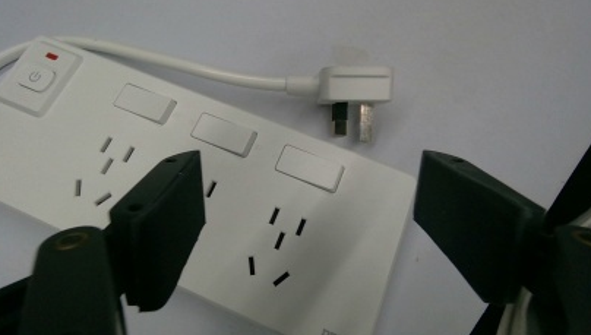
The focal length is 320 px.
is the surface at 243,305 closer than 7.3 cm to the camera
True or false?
false
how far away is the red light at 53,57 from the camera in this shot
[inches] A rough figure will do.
6 in
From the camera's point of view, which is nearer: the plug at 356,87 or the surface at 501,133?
the plug at 356,87
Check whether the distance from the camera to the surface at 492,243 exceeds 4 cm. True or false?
true
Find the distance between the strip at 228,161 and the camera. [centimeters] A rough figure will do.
15 cm
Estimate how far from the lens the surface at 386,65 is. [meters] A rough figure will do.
0.19 m
